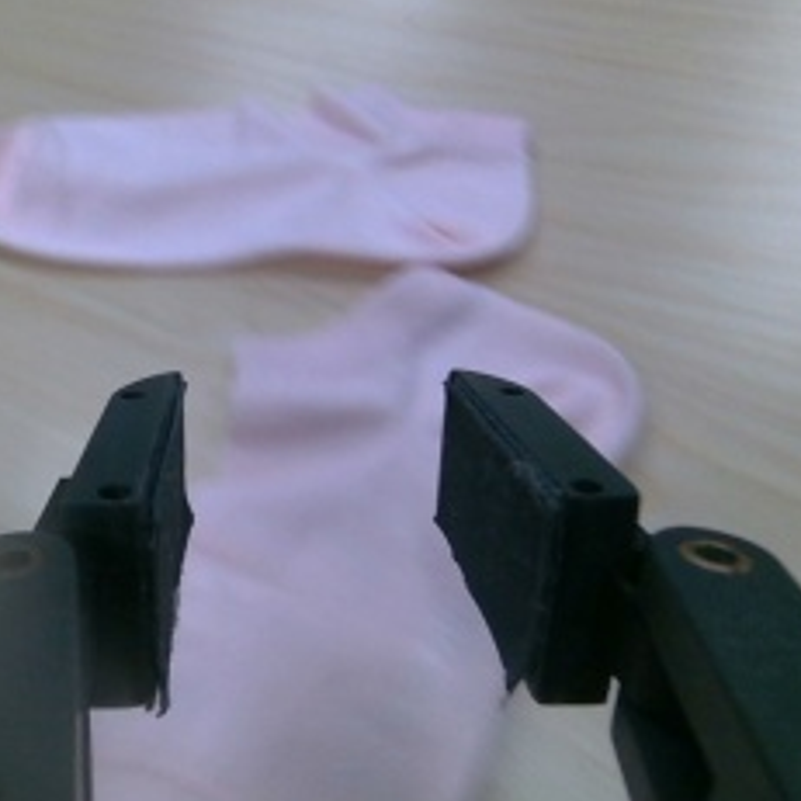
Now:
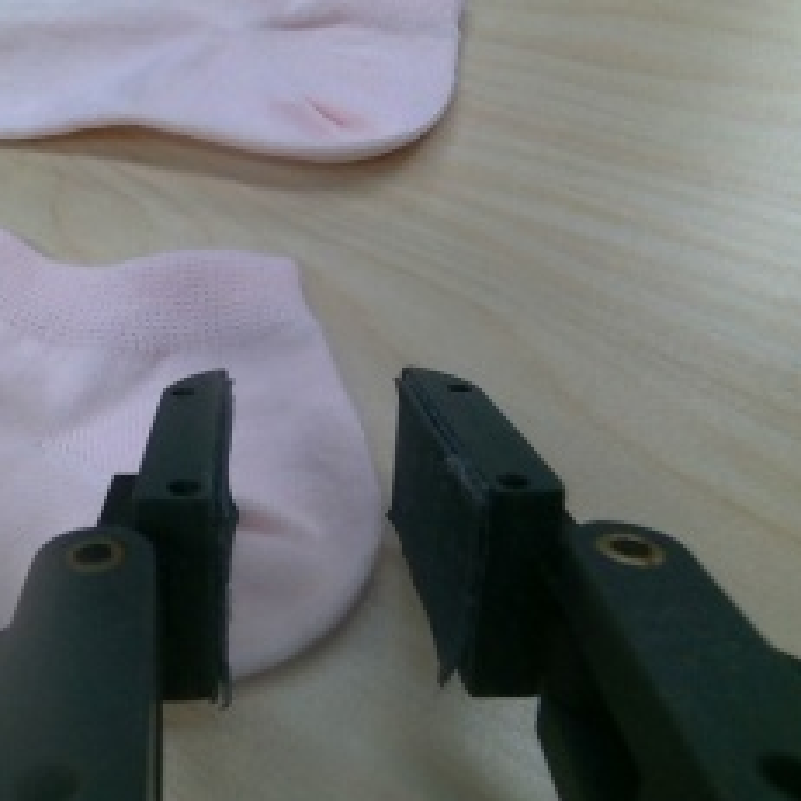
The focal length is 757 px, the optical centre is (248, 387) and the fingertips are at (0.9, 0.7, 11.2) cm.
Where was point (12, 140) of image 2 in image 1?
[209, 270]
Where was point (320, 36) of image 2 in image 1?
[424, 169]
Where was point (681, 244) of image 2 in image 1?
[722, 310]
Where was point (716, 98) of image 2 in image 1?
[735, 196]
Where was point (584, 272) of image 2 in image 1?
[652, 335]
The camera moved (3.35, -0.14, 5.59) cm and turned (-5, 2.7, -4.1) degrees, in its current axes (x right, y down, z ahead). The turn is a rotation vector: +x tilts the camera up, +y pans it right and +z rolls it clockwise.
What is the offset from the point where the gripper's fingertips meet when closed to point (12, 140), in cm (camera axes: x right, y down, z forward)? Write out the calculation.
In image 1: (209, 270)
Lens distortion: small
Without the rotation = (209, 270) rotated by (5, -2.7, 4.1) degrees = (183, 197)
Shift in x = 183 - 12 = 171 px
Pixels from centre = 183 - 248 = -65 px
Depth = (focal length * move right - pixels from centre * move ahead) / shift = (757 * 3.35 - (-65) * 5.59) / 171 = (2535.95 - (-363.35)) / 171 = 2899.3 / 171 = 17.0 cm
Right of the camera = (x - centre x) * depth / focal length = (12 - 248) * 17.0 / 757 = -5.3 cm
Down from the camera = (y - centre y) * depth / focal length = (140 - 387) * 17.0 / 757 = -5.5 cm
Offset = (right, down, depth) - fingertips = (-5.3, -5.5, 17.0) - (0.9, 0.7, 11.2) = (-6.2, -6.2, 5.8) cm
If I closed now, would that point be between the fingertips? no
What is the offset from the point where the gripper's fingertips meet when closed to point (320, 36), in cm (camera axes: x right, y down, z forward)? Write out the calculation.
In image 1: (424, 169)
Lens distortion: small
Without the rotation = (424, 169) rotated by (5, -2.7, 4.1) degrees = (409, 110)
Shift in x = 409 - 320 = 89 px
Pixels from centre = 409 - 248 = 161 px
Depth = (focal length * move right - pixels from centre * move ahead) / shift = (757 * 3.35 - 161 * 5.59) / 89 = (2535.95 - 899.99) / 89 = 1635.96 / 89 = 18.4 cm
Right of the camera = (x - centre x) * depth / focal length = (320 - 248) * 18.4 / 757 = 1.8 cm
Down from the camera = (y - centre y) * depth / focal length = (36 - 387) * 18.4 / 757 = -8.5 cm
Offset = (right, down, depth) - fingertips = (1.8, -8.5, 18.4) - (0.9, 0.7, 11.2) = (0.9, -9.2, 7.2) cm
If I closed now, would that point be between the fingertips? no
